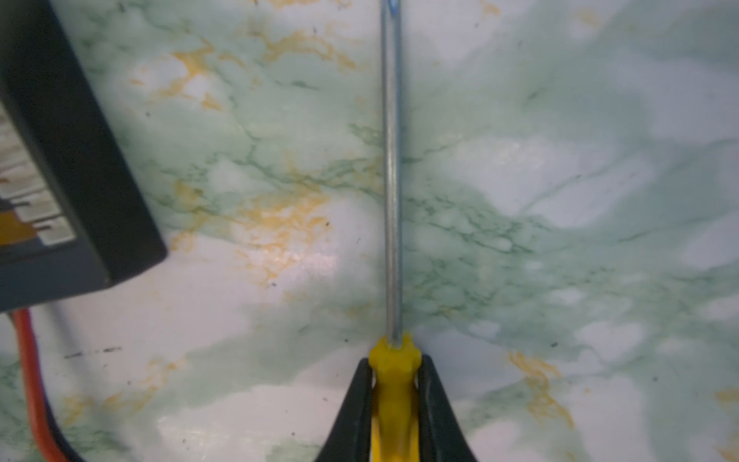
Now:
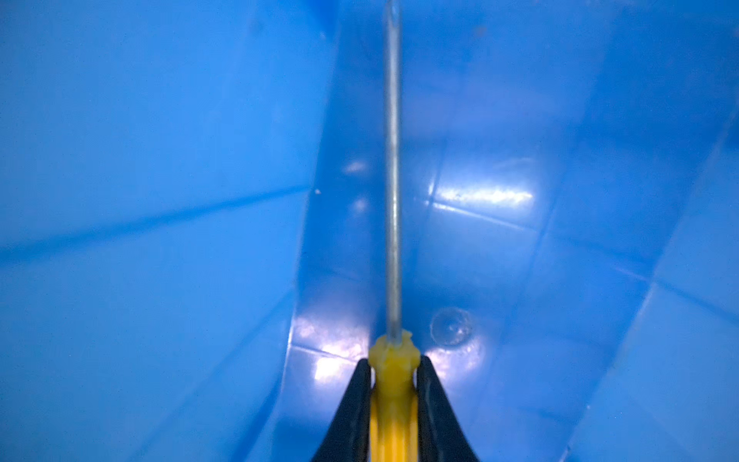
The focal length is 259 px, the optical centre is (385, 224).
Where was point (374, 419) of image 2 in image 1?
moved
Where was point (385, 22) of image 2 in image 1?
moved
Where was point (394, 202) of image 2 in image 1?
moved
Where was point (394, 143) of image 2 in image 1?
moved
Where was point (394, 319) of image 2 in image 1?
moved
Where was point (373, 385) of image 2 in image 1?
on the gripper
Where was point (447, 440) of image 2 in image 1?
on the gripper
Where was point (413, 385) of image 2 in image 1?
on the gripper
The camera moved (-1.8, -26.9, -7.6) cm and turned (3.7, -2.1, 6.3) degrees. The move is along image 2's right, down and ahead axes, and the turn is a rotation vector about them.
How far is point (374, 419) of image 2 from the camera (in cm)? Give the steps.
Match in image 1: it moved, so can't triangulate
Depth ≈ 8.3 cm
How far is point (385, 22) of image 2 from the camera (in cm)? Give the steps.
Match in image 1: it moved, so can't triangulate
Depth ≈ 7.7 cm
